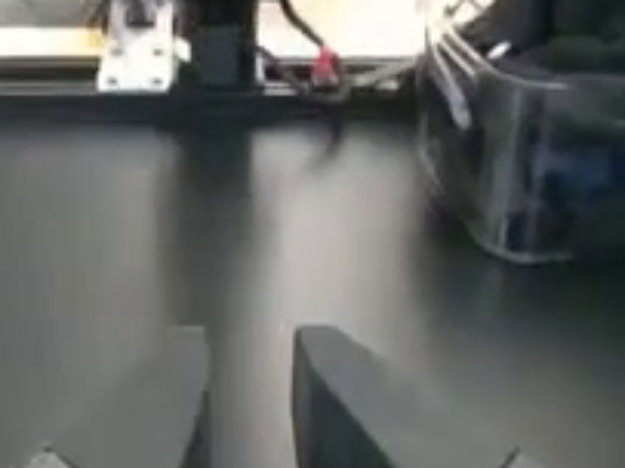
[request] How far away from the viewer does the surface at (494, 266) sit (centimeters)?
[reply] 54.8 centimeters
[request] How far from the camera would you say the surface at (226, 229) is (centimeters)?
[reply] 55.7 centimeters
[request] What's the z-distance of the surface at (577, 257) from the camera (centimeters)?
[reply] 55.3 centimeters
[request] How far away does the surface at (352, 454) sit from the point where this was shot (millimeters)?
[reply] 84 millimeters
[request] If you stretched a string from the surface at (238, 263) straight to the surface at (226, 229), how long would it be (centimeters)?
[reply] 3.3 centimeters
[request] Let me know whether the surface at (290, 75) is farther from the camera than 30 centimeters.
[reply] yes
